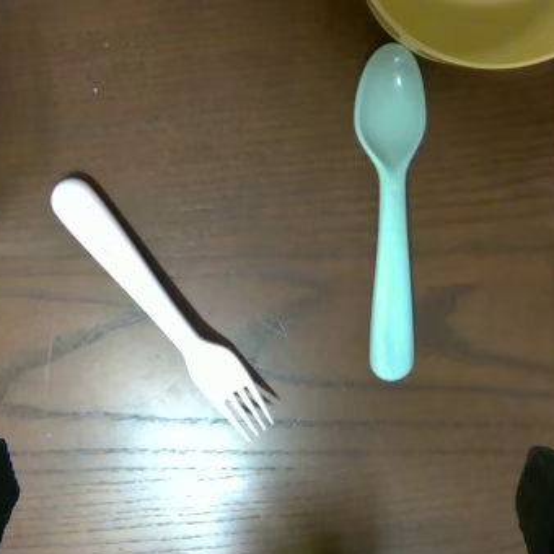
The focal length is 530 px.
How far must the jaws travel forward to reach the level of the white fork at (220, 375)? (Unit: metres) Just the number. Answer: 0.162
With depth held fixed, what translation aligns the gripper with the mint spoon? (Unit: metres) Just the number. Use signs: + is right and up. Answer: (+0.060, +0.054)
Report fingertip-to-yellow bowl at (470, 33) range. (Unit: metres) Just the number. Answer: 0.227
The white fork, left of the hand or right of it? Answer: left
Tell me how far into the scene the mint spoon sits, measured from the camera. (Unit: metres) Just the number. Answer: 0.242
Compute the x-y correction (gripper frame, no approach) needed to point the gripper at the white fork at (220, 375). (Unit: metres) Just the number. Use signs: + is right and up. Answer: (-0.020, -0.084)
